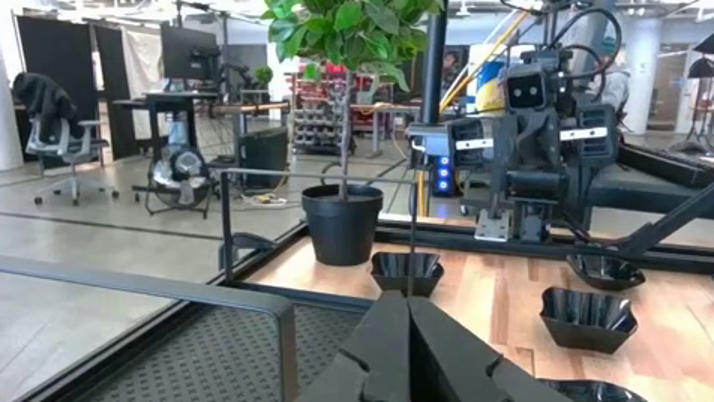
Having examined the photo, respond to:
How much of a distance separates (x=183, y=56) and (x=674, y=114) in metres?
3.521

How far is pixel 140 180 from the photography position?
372.0 cm

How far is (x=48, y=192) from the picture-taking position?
3.361 metres

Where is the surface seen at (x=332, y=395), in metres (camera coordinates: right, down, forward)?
(-0.003, 0.025, 0.061)

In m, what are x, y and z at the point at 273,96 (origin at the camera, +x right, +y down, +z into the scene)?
(-0.657, -0.819, 3.915)

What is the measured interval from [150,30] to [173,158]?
1.197 m

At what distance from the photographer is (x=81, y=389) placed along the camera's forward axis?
0.410 meters

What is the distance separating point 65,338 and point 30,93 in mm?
2710

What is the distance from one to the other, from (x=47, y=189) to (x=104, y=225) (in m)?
0.883

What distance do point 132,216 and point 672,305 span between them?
300.2 cm

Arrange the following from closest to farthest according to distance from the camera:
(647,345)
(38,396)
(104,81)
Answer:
(38,396), (647,345), (104,81)

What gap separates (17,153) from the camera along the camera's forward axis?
397.2 centimetres

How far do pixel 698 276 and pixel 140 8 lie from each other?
435.5cm

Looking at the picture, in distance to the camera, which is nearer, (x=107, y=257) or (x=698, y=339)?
(x=698, y=339)

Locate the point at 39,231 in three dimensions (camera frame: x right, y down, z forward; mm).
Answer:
(-1803, 177, 2771)

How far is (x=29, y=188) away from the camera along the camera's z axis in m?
3.463

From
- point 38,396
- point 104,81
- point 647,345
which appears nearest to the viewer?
point 38,396

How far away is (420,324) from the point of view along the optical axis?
89 millimetres

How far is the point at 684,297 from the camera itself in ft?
2.029

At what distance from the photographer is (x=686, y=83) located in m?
3.249

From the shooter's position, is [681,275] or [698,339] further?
[681,275]

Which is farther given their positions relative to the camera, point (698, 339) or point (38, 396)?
point (698, 339)

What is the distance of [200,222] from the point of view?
2.925 meters
